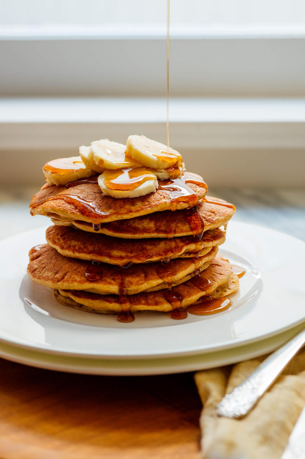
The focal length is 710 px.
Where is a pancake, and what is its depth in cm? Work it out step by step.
Pixel: (107, 273)
Edges: (27, 271), (205, 266)
Apparent size = sqrt((205 - 27)^2 + (271 - 266)^2) = 178 px
Real size: about 9.9 cm
Depth = focal length * real size / apparent size = 710 * 9.9 / 178 = 39.5 cm
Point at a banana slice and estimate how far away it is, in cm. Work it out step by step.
Pixel: (127, 182)
Edges: (98, 183), (157, 181)
Apparent size = sqrt((157 - 98)^2 + (183 - 181)^2) = 59 px
Real size: about 3.3 cm
Depth = focal length * real size / apparent size = 710 * 3.3 / 59 = 39.7 cm
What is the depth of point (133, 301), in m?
0.39
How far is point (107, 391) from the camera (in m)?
0.34
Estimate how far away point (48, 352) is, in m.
0.34
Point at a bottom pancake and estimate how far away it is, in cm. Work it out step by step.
Pixel: (159, 298)
Edges: (59, 301), (238, 280)
Apparent size = sqrt((238 - 59)^2 + (301 - 280)^2) = 180 px
Real size: about 10.1 cm
Depth = focal length * real size / apparent size = 710 * 10.1 / 180 = 39.8 cm
